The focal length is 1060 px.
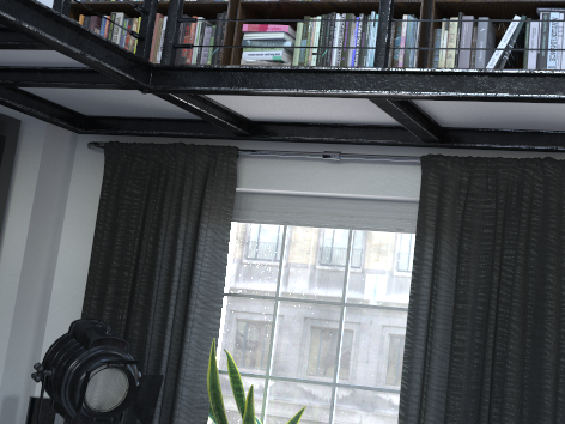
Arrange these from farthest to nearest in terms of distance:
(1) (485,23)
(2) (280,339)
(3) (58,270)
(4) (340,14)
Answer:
(3) (58,270) > (2) (280,339) > (4) (340,14) > (1) (485,23)

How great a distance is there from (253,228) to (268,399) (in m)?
0.77

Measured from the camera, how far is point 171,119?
4.98 metres

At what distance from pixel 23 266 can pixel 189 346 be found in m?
0.87

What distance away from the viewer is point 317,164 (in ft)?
15.6

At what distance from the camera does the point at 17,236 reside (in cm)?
500

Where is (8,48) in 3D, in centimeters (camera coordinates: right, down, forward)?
(-93, -56, 370)

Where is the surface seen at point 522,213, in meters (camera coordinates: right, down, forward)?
(0.97, 0.01, 4.24)

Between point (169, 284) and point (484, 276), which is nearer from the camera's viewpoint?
point (484, 276)

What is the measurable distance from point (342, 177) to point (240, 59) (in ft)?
2.30

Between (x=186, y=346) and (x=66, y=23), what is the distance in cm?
176

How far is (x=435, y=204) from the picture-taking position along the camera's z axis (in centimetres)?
442

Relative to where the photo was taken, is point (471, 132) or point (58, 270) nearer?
point (471, 132)

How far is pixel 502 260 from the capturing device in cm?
427

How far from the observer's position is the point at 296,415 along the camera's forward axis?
4.67 m

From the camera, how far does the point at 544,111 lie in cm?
396

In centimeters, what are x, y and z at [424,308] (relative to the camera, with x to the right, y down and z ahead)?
(58, 39, 438)

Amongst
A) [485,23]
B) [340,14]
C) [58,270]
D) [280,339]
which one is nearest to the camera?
[485,23]

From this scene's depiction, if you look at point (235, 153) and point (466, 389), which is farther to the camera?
point (235, 153)

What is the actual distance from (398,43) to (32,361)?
2222mm

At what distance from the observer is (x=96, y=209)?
516 cm

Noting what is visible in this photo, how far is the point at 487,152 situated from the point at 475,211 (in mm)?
289

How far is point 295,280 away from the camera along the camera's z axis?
16.0 feet
